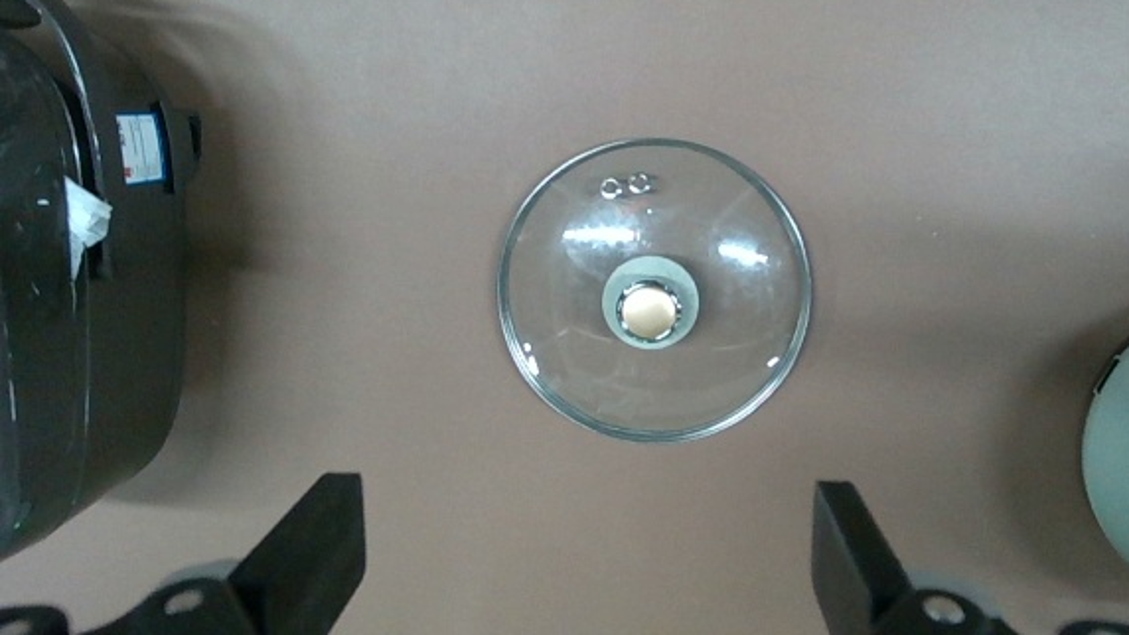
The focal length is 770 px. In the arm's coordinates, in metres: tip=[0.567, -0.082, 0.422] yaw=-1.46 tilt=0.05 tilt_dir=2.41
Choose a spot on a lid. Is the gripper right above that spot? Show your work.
Lid: pixel (656, 279)
Going straight down, the gripper lands at: (646, 245)
Offset right in the picture ≈ 0.008 m
Offset up in the picture ≈ -0.018 m
Picture right, in the arm's axes = (cos(yaw), sin(yaw)) = (cos(-1.46), sin(-1.46)) = (0.111, -0.994)
Picture up, in the arm's axes = (-sin(yaw), cos(yaw)) = (0.994, 0.111)
Move = offset right · picture right + offset up · picture up = 0.008 · (0.111, -0.994) + (-0.018) · (0.994, 0.111) = (-0.017, -0.010) m
Target = tip + move = (0.567, -0.082) + (-0.017, -0.010) = (0.550, -0.092) m
Length of the move = √((-0.017)² + (-0.010)²) = 0.01972 m
Lined up (within 0.02 m)? 0.01972 < 0.02, so yes
